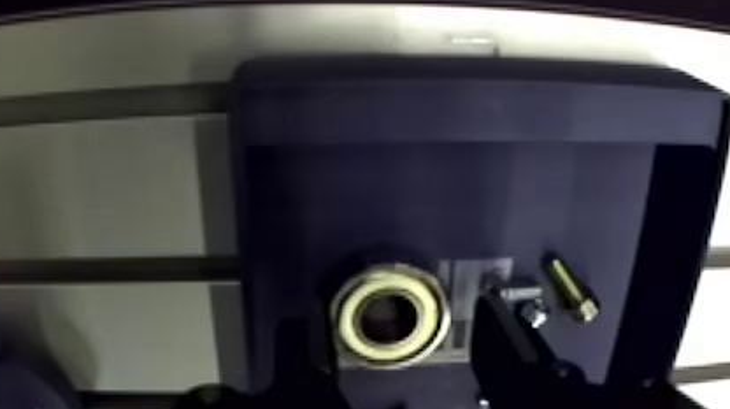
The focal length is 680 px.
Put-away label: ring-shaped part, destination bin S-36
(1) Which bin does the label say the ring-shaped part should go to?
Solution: The label says it should go to bin S-36.
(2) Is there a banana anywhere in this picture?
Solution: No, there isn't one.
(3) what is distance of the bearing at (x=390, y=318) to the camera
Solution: 7.3 in
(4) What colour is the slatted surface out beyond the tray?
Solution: The slatted surface is a pale whitish grey.
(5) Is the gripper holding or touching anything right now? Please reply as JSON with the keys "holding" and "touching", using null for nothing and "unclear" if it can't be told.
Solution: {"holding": null, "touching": "unclear"}
